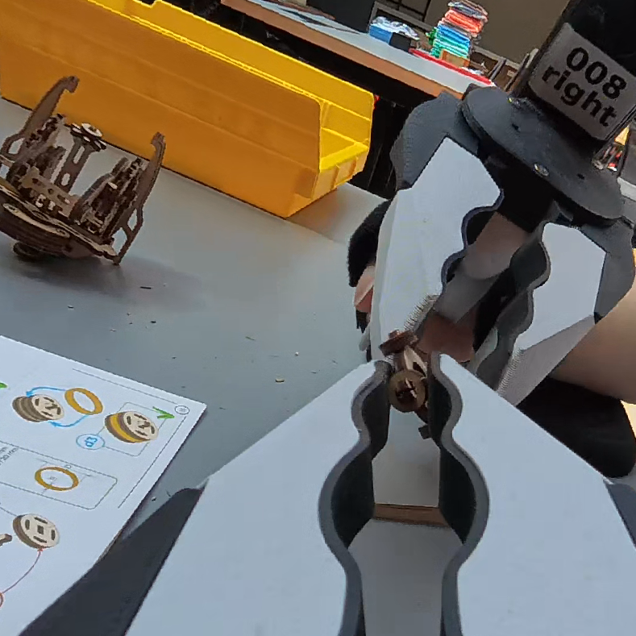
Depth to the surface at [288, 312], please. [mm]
The depth is 432mm.
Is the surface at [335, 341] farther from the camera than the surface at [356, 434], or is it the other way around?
That's the surface at [335, 341].
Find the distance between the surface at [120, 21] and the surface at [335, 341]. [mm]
Around 329mm.
